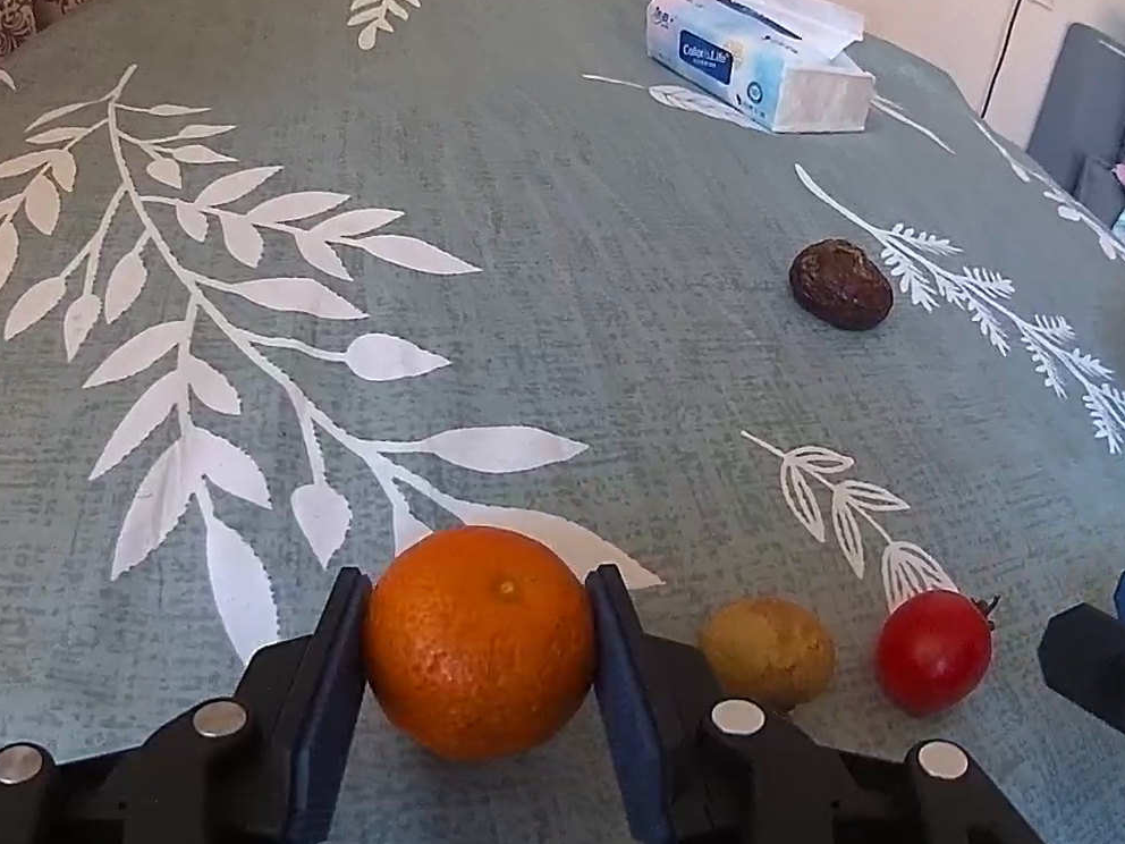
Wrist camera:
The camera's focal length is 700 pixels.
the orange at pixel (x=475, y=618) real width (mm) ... 36
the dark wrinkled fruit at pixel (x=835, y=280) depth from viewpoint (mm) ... 221
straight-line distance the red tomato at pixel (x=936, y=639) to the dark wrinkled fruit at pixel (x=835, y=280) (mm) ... 139
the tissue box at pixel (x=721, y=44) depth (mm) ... 344
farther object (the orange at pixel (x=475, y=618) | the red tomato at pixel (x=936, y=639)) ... red tomato
